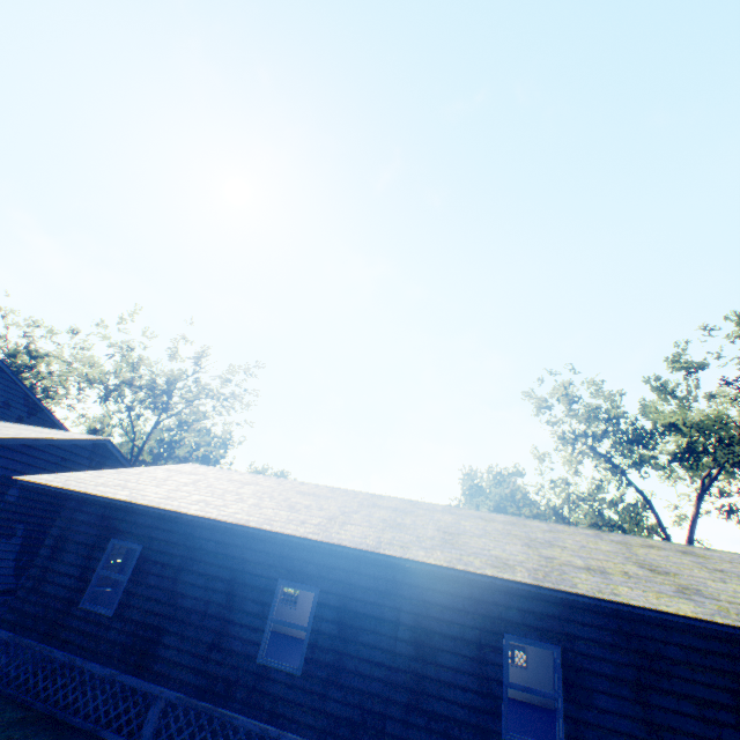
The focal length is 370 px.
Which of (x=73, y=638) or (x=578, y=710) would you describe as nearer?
(x=578, y=710)

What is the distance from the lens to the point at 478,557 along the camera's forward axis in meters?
7.75

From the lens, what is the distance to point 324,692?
24.6 ft

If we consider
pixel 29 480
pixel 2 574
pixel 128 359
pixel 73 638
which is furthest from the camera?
pixel 128 359

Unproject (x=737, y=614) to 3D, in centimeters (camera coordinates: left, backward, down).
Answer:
(-627, -632, 417)

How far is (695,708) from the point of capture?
641 centimetres

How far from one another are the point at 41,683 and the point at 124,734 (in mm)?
2434

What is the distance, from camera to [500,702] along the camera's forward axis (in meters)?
6.92

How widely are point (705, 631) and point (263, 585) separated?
8.95 metres

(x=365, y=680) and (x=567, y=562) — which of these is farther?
(x=567, y=562)

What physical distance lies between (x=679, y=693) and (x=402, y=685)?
16.1 feet

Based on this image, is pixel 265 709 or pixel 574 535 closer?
pixel 265 709

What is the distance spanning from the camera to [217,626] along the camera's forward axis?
8453 millimetres

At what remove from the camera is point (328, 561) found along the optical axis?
28.5ft

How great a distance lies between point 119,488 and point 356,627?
7.27 meters

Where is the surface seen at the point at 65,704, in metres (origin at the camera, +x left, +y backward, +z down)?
(7.26, -8.81, 7.97)

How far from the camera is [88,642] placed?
8.80 meters

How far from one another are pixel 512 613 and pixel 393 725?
3090 mm

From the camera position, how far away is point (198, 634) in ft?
27.7

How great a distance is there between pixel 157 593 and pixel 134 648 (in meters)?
1.10

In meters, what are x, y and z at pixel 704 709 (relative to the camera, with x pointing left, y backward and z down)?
(-5.77, -6.38, 5.85)

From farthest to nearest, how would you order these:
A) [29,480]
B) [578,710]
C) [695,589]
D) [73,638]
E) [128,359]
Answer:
[128,359], [29,480], [73,638], [695,589], [578,710]

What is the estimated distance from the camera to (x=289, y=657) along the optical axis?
510 inches
